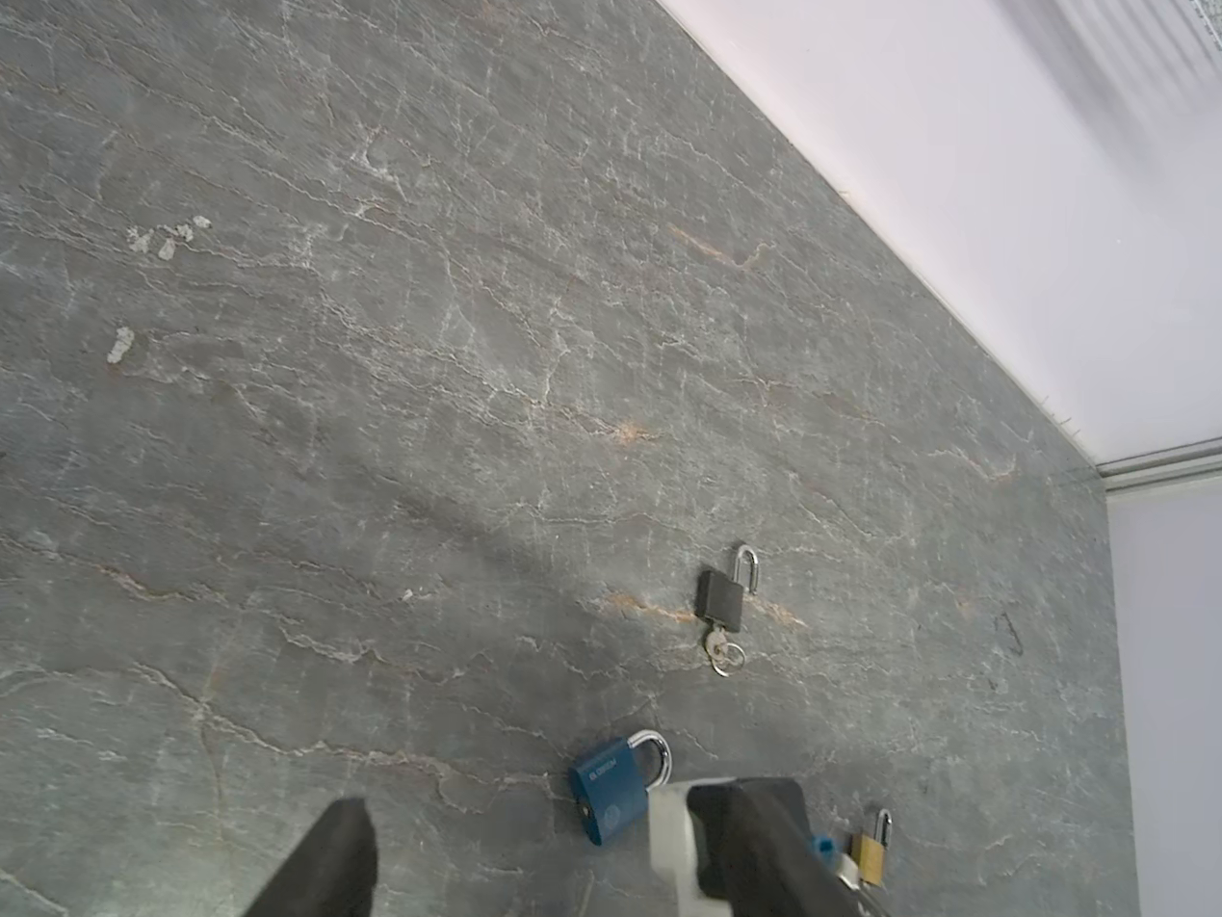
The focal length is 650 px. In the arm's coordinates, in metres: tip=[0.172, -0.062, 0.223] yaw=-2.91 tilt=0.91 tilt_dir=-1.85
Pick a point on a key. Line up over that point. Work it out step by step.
Key: pixel (583, 907)
Where the gripper would land: (251, 739)
Offset right in the picture ≈ 0.163 m
Offset up in the picture ≈ -0.081 m
Picture right, in the arm's axes = (cos(yaw), sin(yaw)) = (cos(-2.91), sin(-2.91)) = (-0.973, -0.230)
Picture up, in the arm's axes = (-sin(yaw), cos(yaw)) = (0.230, -0.973)
Move = offset right * picture right + offset up * picture up = 0.163 * (-0.973, -0.230) + (-0.081) * (0.230, -0.973) = (-0.177, 0.041) m
Target = tip + move = (0.172, -0.062) + (-0.177, 0.041) = (-0.005, -0.021) m
Distance to move = sqrt((-0.177)^2 + 0.041^2) = 0.182 m
Already lined up (within 0.02 m)? 0.182 >= 0.02, so no
